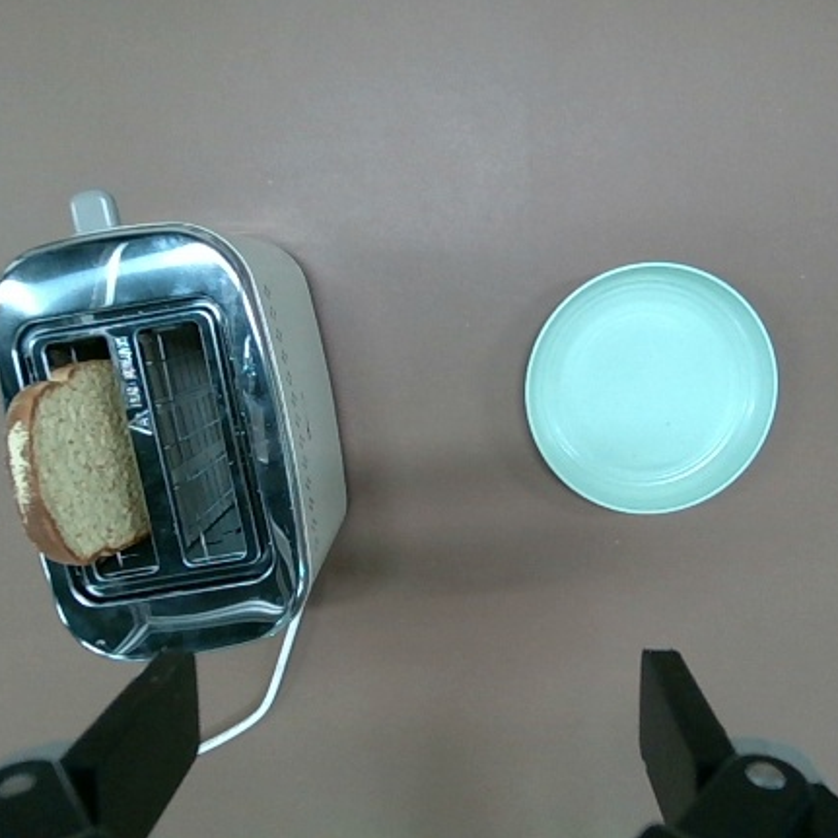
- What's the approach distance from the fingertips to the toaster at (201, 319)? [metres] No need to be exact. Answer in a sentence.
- Depth-wise, along the approach, the toaster at (201, 319) lies in front of the fingers by 0.26 metres.
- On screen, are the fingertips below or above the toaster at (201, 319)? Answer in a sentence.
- In the frame, the fingertips are below the toaster at (201, 319).
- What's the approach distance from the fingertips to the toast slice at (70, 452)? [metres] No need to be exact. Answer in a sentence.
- Depth-wise, along the approach, the toast slice at (70, 452) lies in front of the fingers by 0.24 metres.
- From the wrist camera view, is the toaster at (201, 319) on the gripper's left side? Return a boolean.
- true
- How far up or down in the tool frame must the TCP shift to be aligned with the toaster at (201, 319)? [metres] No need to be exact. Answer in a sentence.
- The up/down move of the end effector in its own frame that lines it up with the toaster at (201, 319) is 0.07 metres up.
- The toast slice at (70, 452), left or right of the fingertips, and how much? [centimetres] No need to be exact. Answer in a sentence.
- To be in line with the toast slice at (70, 452), the fingertips should slide 20 centimetres left.
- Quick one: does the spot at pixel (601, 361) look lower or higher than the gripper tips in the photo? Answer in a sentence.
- The spot at pixel (601, 361) is higher in the photo.
